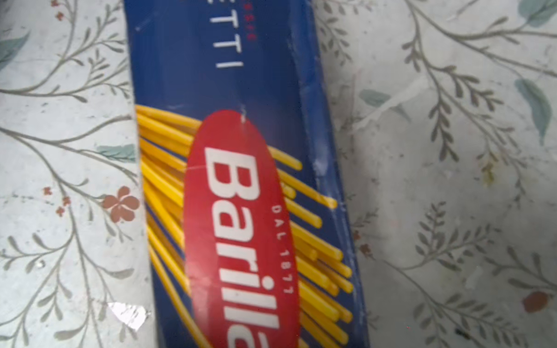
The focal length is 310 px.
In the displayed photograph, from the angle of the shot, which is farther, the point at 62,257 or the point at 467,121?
the point at 467,121

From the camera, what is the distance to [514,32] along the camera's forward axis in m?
0.156

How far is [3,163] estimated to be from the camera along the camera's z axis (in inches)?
4.98

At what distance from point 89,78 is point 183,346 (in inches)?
4.64

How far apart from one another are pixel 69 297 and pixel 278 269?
0.321 feet

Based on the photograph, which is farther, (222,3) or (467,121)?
(467,121)

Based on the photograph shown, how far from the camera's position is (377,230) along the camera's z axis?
0.448 feet

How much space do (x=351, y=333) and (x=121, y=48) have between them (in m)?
0.143

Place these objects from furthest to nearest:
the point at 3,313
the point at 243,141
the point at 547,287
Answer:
the point at 547,287, the point at 3,313, the point at 243,141

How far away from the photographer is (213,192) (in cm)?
9.1

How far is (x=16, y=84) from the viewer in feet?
0.435

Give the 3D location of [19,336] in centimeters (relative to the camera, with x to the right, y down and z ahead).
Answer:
(-11.2, 6.5, 11.6)

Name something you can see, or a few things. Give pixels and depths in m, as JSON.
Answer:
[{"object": "narrow box", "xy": [236, 221], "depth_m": 0.090}]

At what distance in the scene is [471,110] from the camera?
0.487ft

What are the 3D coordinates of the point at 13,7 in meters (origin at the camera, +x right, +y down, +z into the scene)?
(-0.125, -0.073, 0.138)

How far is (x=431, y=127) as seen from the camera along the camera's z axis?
5.74 inches

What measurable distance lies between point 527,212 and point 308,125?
0.352 feet

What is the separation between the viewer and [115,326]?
4.73 inches
